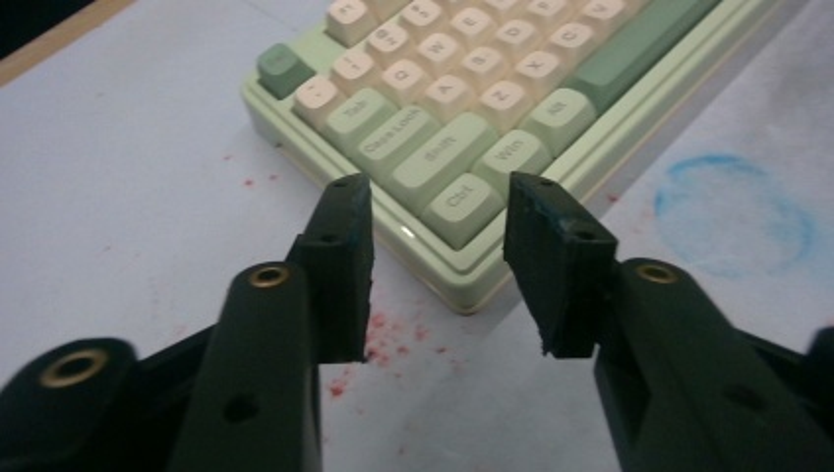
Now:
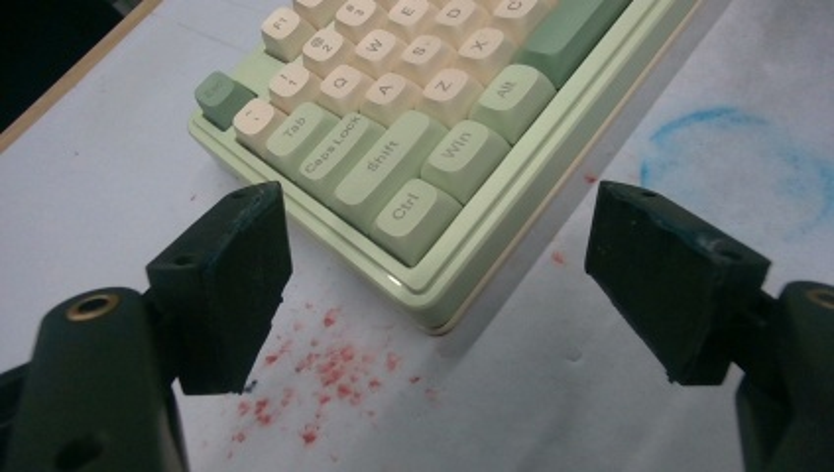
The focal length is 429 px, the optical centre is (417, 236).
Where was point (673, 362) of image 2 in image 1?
on the gripper
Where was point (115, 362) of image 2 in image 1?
on the gripper
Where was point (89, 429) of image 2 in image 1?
on the gripper
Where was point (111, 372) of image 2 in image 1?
on the gripper
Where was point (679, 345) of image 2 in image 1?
on the gripper
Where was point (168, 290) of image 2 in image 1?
on the gripper
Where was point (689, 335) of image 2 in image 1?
on the gripper
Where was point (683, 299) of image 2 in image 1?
on the gripper
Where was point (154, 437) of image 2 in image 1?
on the gripper
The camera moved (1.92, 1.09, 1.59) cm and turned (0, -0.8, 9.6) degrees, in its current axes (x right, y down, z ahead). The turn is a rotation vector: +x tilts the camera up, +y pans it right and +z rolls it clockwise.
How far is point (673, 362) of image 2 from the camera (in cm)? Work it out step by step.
In image 1: it moves with the camera, so can't triangulate
Depth ≈ 8.4 cm
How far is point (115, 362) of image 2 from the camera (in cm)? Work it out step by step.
In image 1: it moves with the camera, so can't triangulate
Depth ≈ 6.0 cm
